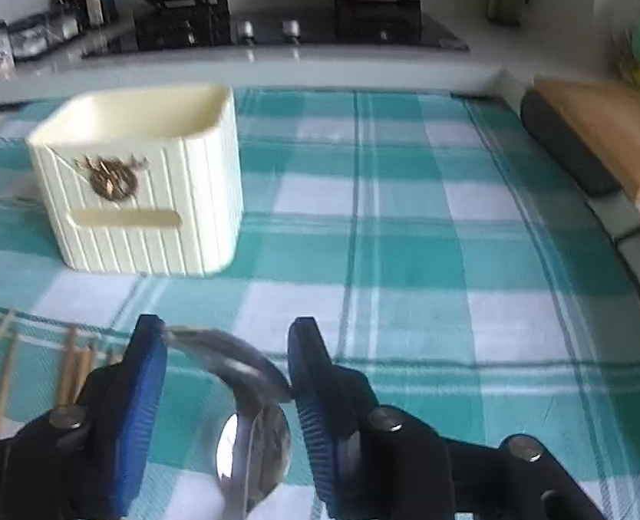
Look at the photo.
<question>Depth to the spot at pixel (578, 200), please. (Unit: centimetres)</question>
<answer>48.8cm</answer>
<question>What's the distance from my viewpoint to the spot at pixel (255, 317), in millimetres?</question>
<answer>354mm</answer>
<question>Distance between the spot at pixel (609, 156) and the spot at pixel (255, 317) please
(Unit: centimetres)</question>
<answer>38.0cm</answer>
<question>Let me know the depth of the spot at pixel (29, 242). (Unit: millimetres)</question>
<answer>412mm</answer>
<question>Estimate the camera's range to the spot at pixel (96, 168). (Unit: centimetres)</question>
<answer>31.6cm</answer>
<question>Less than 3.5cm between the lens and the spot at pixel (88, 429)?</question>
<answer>nope</answer>
